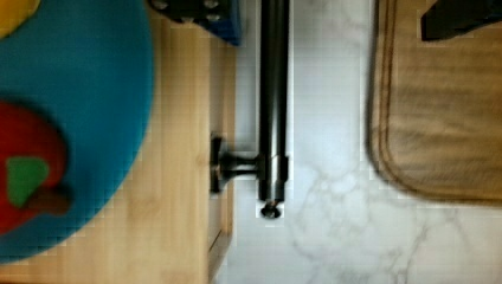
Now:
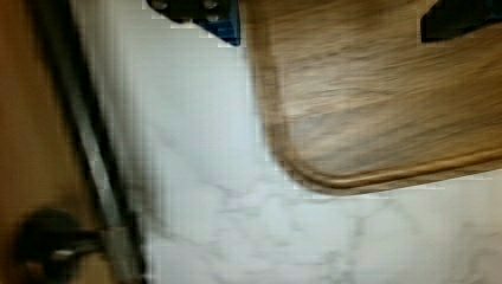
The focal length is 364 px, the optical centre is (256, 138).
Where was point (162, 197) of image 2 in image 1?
hidden
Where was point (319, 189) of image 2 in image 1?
[405, 190]
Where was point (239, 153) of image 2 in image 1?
[343, 148]
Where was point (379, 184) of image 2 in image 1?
[453, 199]
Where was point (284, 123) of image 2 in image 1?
[388, 132]
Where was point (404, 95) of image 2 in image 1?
[485, 134]
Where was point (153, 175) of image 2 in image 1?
hidden
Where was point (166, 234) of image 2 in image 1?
hidden
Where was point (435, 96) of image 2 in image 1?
out of view
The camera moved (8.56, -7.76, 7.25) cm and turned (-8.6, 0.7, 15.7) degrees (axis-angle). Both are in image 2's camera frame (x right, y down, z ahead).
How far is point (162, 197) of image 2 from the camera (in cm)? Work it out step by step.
Same point in image 1: hidden, so can't triangulate
Estimated depth ≈ 29.3 cm
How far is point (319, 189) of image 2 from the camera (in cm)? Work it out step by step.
Same point in image 1: (405, 190)
Lens distortion: small
Without the rotation = (405, 190) rotated by (8.6, -0.7, -15.7) degrees = (401, 94)
Parallax in y = 94 − 189 = -95 px
Pixels from centre = 94 − 138 = -44 px
Depth = (focal length × move down − pixels from centre × move ahead) / parallax = (364 × (-7.76) − (-44) × 7.25) / (-95) = (-2824.64 − (-319)) / (-95) = -2505.64 / (-95) = 26.4 cm
